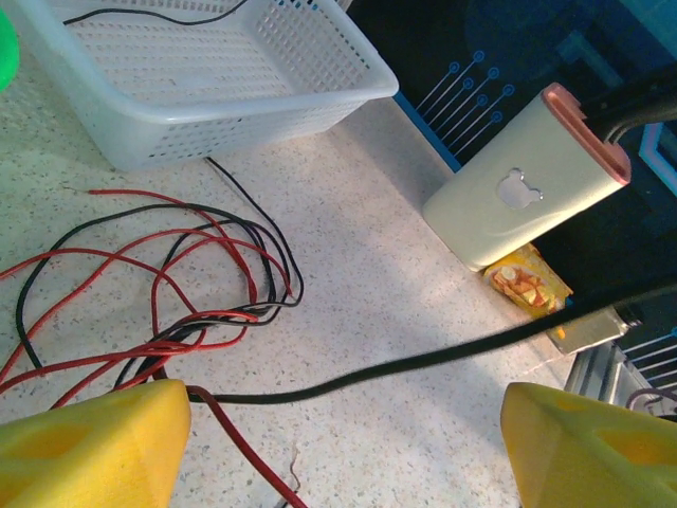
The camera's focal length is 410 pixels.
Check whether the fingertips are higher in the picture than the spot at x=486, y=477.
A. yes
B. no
A.
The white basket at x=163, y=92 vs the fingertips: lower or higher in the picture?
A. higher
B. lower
A.
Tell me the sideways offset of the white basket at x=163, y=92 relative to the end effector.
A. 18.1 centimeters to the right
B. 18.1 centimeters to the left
B.
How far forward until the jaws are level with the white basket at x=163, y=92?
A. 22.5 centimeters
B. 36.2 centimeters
B.
